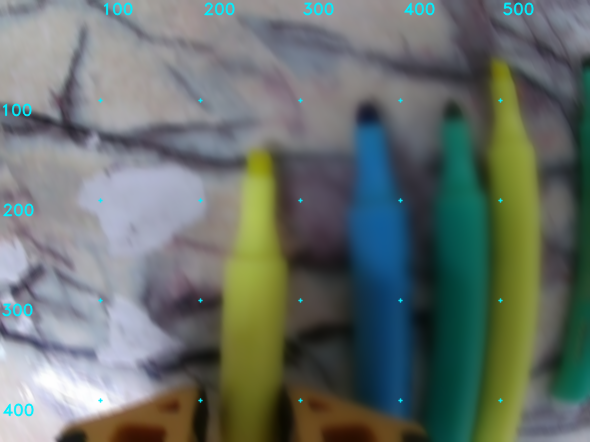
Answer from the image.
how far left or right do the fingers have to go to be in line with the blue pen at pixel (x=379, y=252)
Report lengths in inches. 1.1 right
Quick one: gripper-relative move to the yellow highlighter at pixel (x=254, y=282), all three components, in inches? 0.0 left, 0.9 up and 0.3 forward
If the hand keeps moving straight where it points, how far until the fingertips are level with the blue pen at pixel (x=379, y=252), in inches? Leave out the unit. 0.5
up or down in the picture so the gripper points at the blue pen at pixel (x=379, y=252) up
